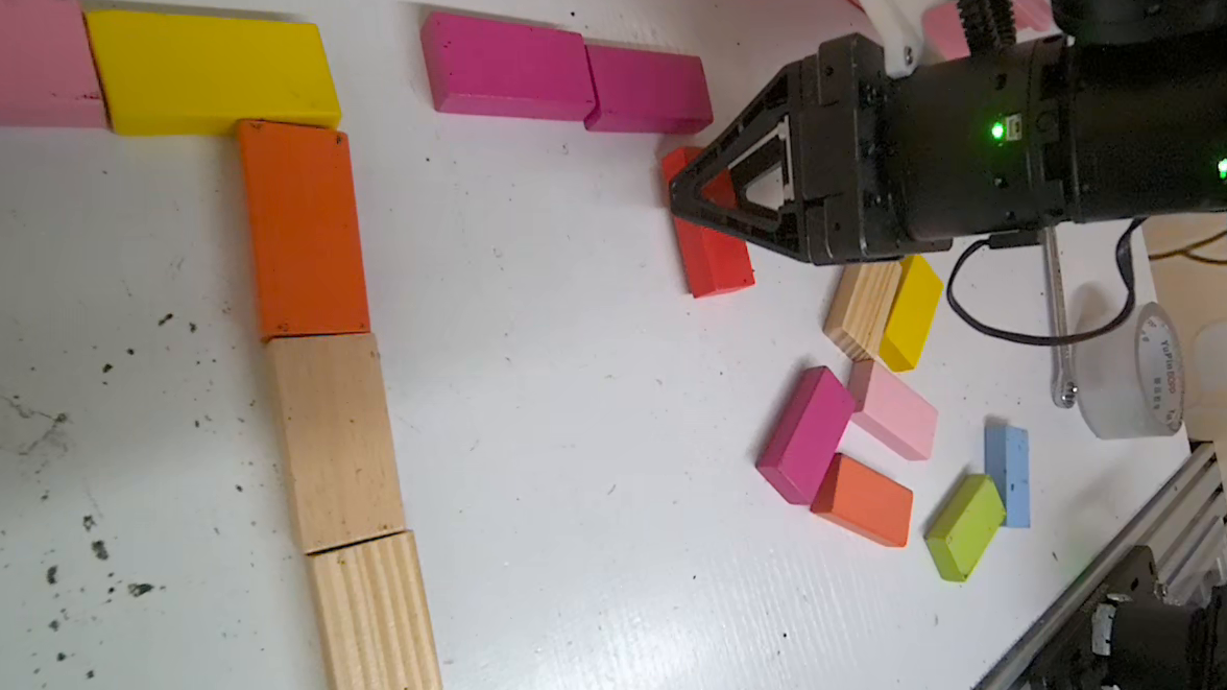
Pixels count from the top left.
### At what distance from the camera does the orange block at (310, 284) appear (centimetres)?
That's 20.9 cm.

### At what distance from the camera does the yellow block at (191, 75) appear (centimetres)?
That's 19.7 cm.

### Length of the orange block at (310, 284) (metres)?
around 0.060 m

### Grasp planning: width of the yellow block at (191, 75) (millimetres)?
Best guess: 32 mm.

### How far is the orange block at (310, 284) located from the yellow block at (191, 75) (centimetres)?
Straight line: 6.1 cm.

